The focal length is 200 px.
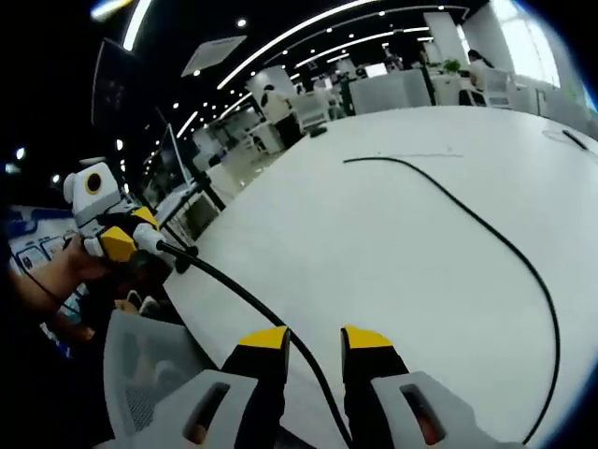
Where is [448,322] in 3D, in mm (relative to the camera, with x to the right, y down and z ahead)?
(150, 95, 156)

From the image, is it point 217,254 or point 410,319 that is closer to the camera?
point 410,319

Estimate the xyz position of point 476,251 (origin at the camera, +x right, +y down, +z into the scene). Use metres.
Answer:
(0.223, 0.024, 0.190)

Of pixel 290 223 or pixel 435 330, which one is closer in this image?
pixel 435 330

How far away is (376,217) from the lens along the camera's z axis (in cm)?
32.4

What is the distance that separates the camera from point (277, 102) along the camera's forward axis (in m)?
2.789

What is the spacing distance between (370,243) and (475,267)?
16.0cm

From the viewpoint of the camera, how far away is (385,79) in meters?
0.788

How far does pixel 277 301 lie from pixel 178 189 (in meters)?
0.692

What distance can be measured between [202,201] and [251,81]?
196.70 inches

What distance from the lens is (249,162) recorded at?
479.6 centimetres

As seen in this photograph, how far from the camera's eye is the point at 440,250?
0.222 metres

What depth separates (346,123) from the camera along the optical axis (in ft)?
3.008

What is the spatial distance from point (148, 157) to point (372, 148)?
21.185ft

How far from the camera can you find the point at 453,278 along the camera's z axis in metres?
0.187

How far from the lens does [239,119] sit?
4.930m

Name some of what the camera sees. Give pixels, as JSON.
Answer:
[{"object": "cable", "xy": [308, 360]}]

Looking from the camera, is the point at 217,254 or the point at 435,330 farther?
the point at 217,254
